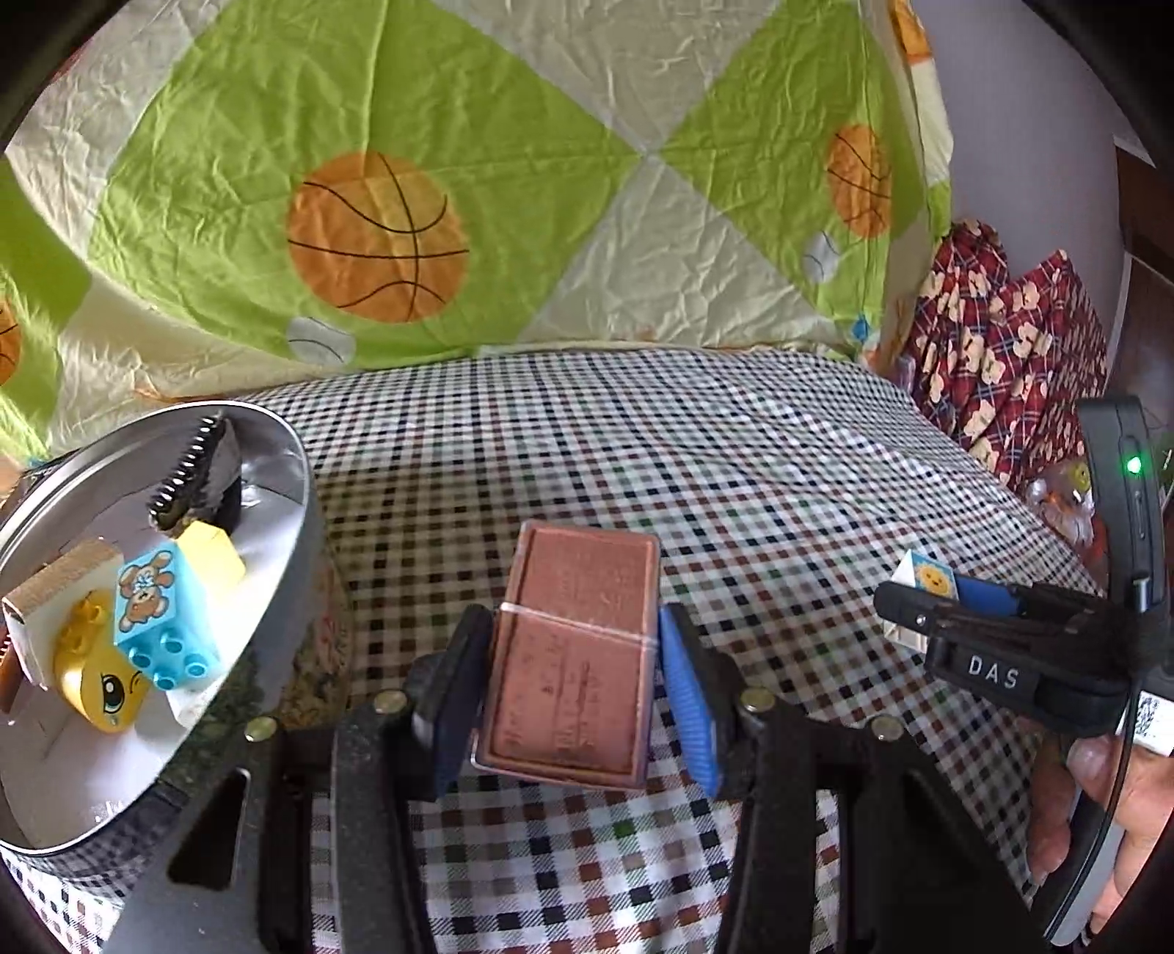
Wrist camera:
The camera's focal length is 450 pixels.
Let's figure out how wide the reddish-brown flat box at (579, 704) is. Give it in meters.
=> ~0.042 meters
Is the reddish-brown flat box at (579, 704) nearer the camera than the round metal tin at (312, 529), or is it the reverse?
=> The reddish-brown flat box
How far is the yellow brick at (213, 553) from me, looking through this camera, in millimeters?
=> ~155 millimeters
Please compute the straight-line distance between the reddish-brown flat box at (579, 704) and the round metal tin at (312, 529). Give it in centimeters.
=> ~10.2 centimeters
